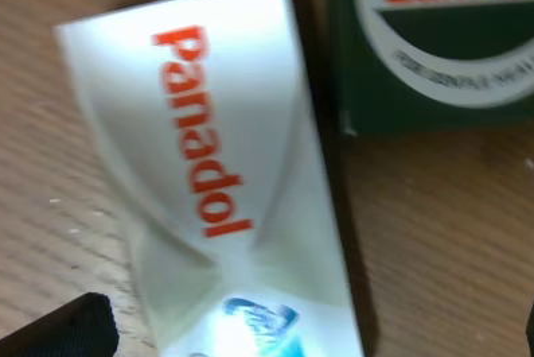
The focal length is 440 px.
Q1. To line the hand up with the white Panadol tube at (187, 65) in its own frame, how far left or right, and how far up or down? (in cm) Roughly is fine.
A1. 3 centimeters to the left, then 5 centimeters up.

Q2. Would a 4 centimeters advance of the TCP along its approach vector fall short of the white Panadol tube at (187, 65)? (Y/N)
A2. N.

